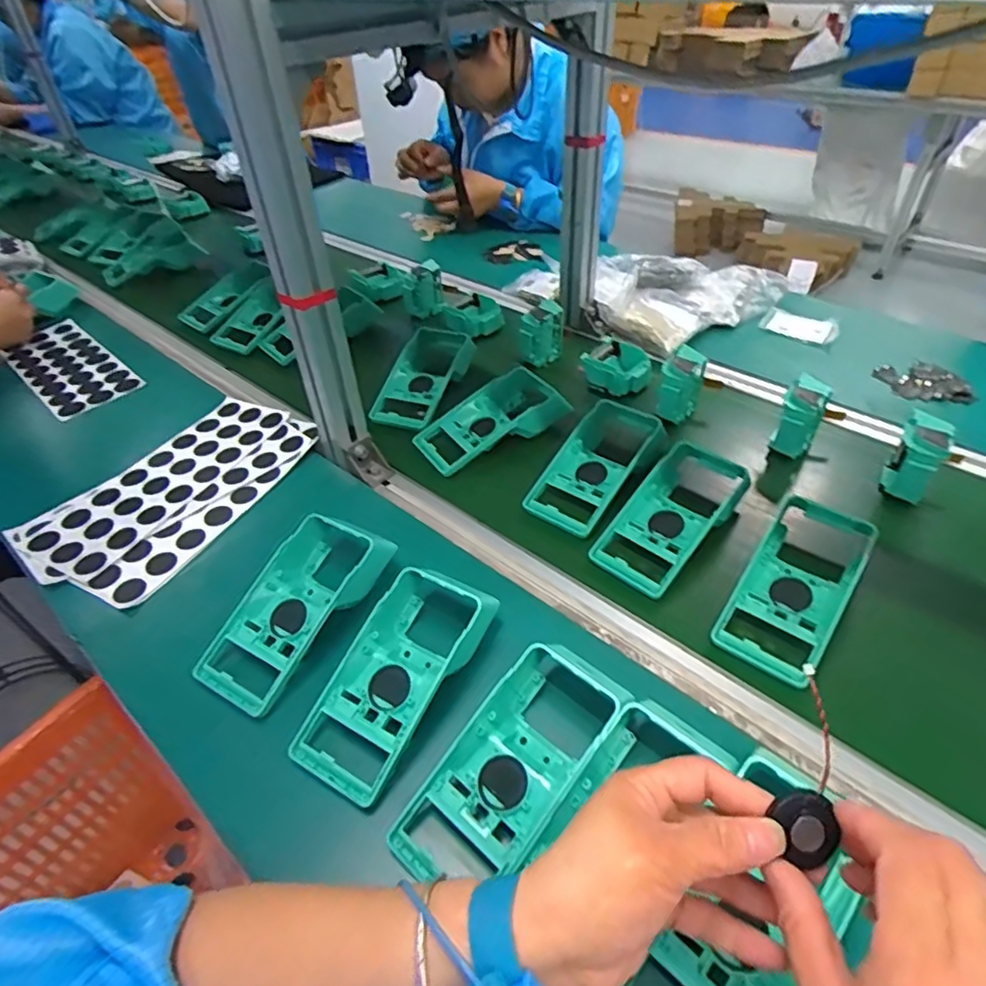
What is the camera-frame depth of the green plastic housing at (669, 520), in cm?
61.1
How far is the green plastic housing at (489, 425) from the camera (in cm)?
73.6
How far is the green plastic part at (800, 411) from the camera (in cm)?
69.1
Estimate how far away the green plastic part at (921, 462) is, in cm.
62.7
